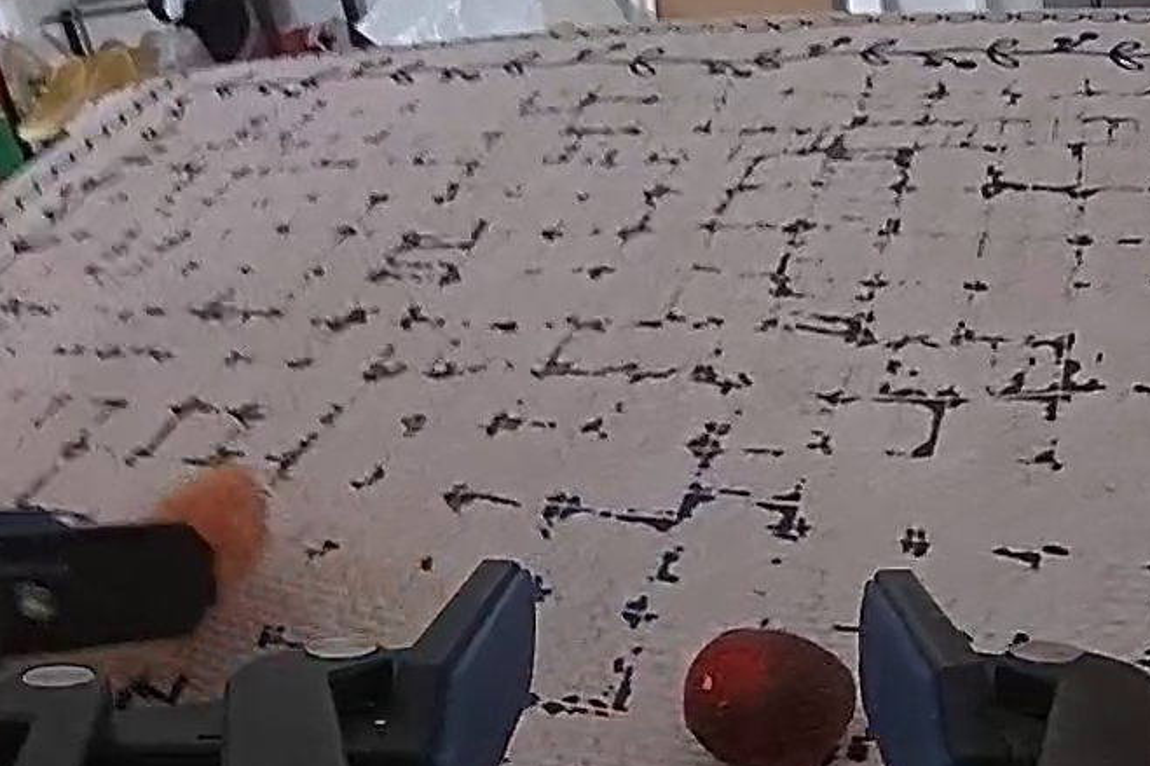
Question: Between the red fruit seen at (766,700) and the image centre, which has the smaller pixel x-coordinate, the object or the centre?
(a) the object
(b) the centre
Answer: (b)

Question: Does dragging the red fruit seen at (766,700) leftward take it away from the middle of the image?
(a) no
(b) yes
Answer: (a)

